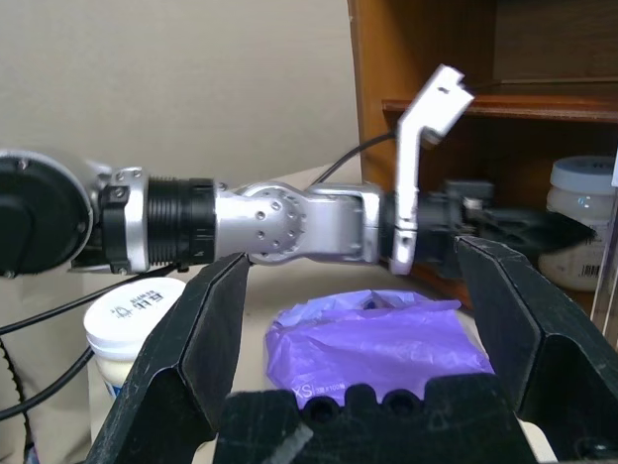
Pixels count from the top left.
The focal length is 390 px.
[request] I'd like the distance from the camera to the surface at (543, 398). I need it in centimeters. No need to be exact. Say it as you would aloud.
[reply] seven centimetres
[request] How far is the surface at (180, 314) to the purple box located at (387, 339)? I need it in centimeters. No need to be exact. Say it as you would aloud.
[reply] fourteen centimetres
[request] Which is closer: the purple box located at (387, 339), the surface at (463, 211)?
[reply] the purple box located at (387, 339)
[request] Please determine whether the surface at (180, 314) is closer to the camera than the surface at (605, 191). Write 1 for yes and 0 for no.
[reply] 1
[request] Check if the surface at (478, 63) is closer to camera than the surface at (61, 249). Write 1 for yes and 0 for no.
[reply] 0
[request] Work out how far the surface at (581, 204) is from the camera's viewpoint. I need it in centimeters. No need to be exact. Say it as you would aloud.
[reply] twenty-seven centimetres
